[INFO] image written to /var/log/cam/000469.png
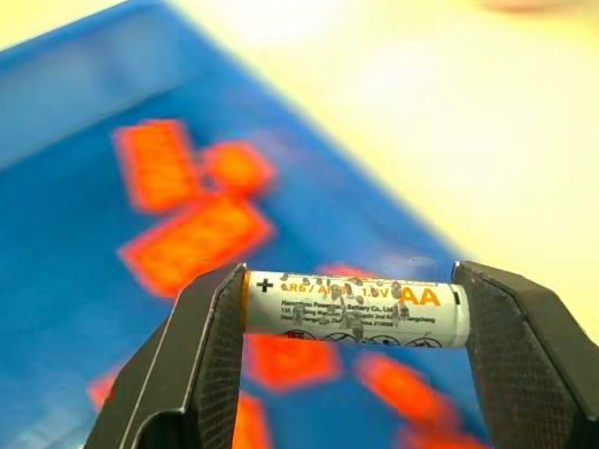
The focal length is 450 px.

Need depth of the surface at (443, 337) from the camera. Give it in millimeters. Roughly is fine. It's 93 millimetres away.
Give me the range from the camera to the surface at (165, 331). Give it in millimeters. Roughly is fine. That's 69 millimetres.
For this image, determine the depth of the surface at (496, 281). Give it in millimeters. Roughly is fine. 83 millimetres from the camera.
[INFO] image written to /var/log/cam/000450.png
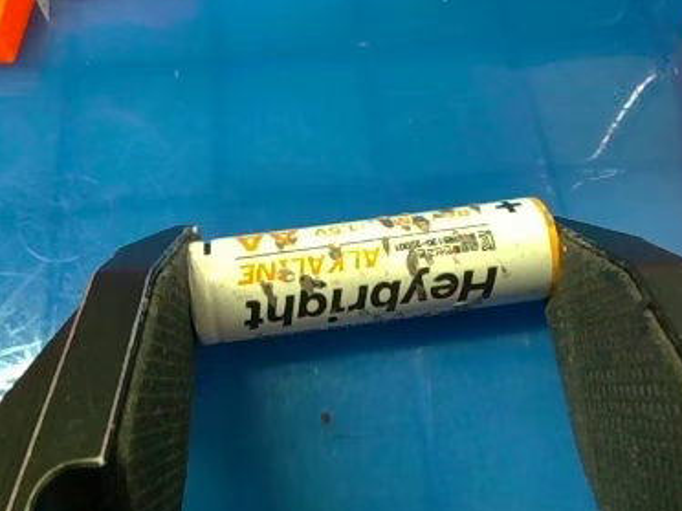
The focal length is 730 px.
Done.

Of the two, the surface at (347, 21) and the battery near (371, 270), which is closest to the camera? Looks like the battery near (371, 270).
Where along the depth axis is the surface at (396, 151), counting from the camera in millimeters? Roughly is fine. Looks like 118 millimetres.
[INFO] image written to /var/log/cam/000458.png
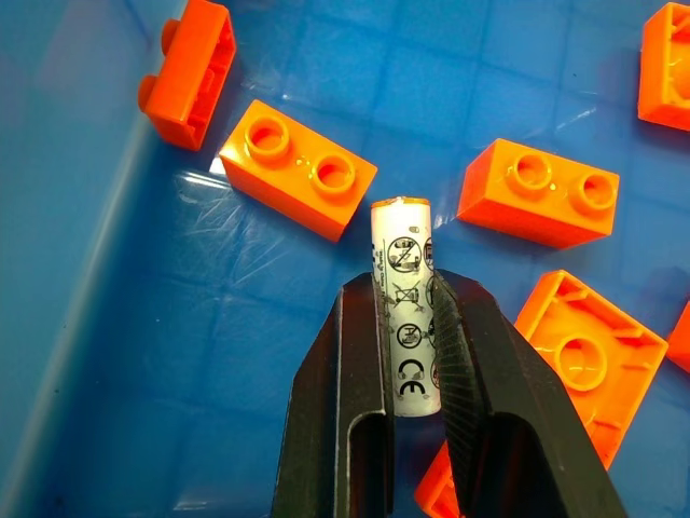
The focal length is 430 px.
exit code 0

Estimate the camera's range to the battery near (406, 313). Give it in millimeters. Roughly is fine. About 94 millimetres from the camera.
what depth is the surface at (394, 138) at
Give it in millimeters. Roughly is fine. The depth is 122 millimetres.
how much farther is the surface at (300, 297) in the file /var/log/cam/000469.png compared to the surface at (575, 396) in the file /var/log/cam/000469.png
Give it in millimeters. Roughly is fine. About 33 millimetres.
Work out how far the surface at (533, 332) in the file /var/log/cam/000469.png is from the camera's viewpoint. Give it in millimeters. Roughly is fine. Approximately 68 millimetres.
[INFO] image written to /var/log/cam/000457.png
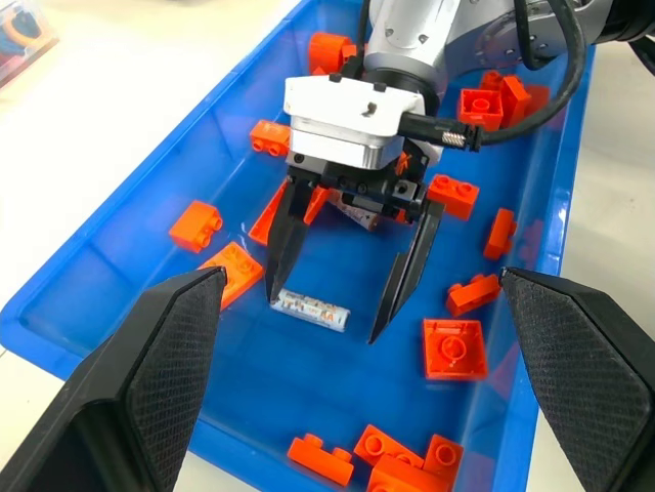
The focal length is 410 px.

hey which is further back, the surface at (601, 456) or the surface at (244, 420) The more distant is the surface at (244, 420).
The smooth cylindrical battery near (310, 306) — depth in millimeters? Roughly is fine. The smooth cylindrical battery near (310, 306) sits about 236 millimetres away.
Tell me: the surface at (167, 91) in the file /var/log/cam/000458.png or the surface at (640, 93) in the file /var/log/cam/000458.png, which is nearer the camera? Should be the surface at (167, 91) in the file /var/log/cam/000458.png.
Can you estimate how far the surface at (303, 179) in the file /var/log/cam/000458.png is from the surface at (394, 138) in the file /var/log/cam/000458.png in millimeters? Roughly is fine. Somewhere around 39 millimetres.
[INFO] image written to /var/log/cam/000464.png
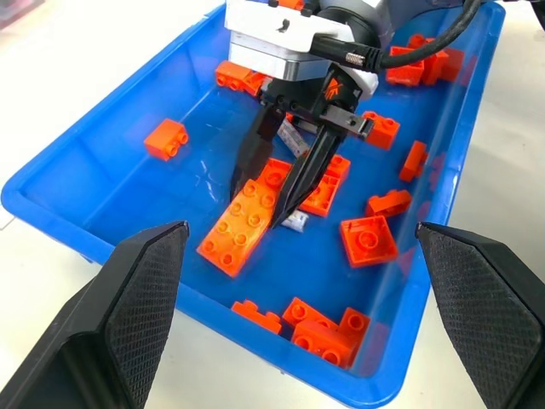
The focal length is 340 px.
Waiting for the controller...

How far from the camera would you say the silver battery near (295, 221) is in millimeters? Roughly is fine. 230 millimetres, roughly.
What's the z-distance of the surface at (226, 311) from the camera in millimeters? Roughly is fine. Around 156 millimetres.
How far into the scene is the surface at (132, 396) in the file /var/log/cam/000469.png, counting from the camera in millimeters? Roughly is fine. It's about 60 millimetres away.
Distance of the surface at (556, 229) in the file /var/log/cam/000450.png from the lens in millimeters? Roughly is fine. It's 100 millimetres away.
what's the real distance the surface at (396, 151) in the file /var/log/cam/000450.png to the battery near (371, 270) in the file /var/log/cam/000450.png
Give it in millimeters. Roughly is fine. Approximately 29 millimetres.
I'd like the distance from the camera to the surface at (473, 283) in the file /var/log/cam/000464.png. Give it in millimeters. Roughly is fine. The surface at (473, 283) in the file /var/log/cam/000464.png sits about 74 millimetres away.
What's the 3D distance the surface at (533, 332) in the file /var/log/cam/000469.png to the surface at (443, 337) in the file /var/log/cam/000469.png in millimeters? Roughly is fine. I get 26 millimetres.
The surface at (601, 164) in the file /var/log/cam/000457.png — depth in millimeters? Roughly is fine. About 299 millimetres from the camera.
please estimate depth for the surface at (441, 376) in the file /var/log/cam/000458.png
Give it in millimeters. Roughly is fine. Maybe 86 millimetres.
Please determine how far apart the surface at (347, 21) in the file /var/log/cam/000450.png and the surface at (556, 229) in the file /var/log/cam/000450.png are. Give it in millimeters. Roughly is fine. It comes to 55 millimetres.
